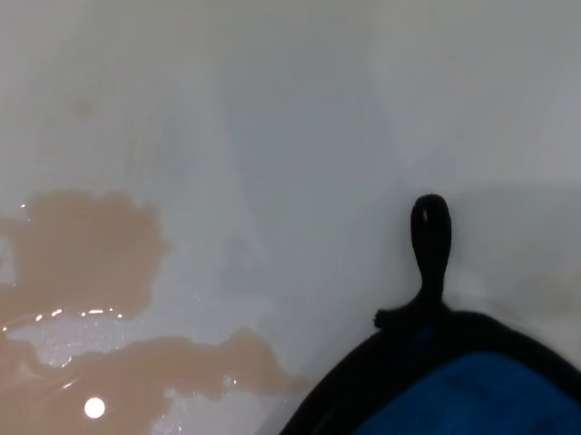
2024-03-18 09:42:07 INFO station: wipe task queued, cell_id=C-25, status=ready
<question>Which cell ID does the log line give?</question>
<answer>The cell ID is C-25.</answer>
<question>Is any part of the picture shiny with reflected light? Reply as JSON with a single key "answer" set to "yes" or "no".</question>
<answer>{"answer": "yes"}</answer>
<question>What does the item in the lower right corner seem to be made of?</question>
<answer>Some kind of fabric</answer>
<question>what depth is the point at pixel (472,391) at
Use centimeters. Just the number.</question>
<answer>19.5</answer>
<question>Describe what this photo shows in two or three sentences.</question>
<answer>A pale, smooth surface has a light brown liquid spilled across its lower left, with bright reflections in it. At the lower right is part of a blue fabric item with a black edge and a small black loop sticking up from it.</answer>
